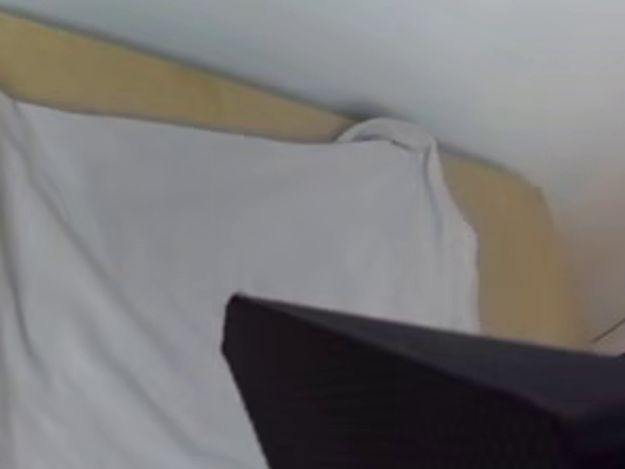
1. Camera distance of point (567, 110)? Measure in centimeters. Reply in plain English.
Along the camera's viewing axis, point (567, 110) is 94.3 centimeters out.
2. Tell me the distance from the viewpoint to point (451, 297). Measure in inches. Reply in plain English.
Looking through the camera, point (451, 297) is about 27.9 inches away.
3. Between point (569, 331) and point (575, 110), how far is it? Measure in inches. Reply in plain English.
The 3D distance between point (575, 110) and point (569, 331) comes to 11.2 inches.
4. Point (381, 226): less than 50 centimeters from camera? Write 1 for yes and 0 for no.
0
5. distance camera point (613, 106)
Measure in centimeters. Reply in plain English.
Point (613, 106) sits 98.6 centimeters from the camera.
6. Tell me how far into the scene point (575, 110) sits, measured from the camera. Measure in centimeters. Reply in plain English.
The distance from the camera to point (575, 110) is 95.3 centimeters.
